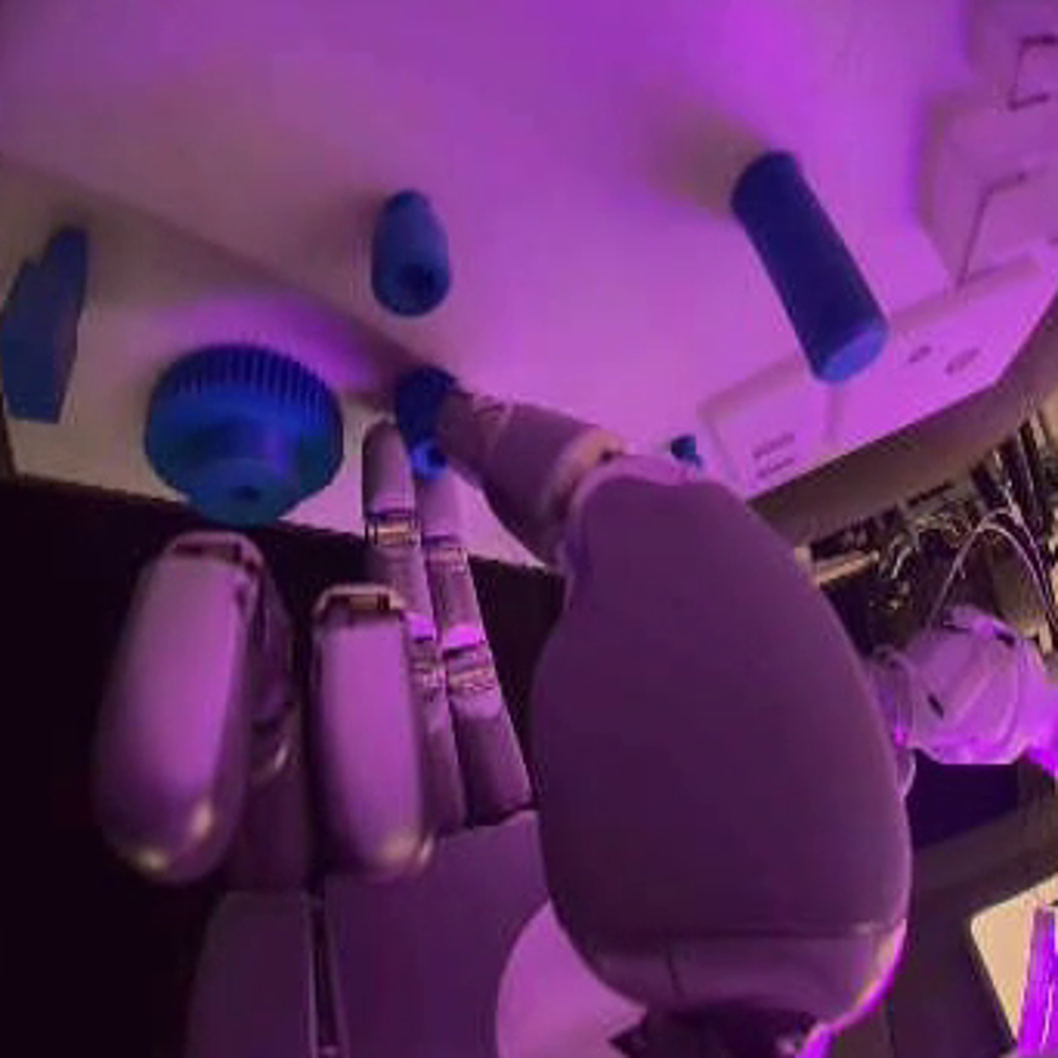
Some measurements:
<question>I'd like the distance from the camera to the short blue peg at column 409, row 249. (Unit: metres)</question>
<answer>0.058 metres</answer>
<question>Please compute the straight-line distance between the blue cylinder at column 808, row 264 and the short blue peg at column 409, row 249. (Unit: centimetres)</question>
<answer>7.1 centimetres</answer>
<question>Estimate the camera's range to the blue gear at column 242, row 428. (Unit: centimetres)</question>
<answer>9.2 centimetres</answer>
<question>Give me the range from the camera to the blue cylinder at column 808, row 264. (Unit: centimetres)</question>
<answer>5.9 centimetres</answer>
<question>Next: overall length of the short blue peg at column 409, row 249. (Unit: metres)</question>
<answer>0.020 metres</answer>
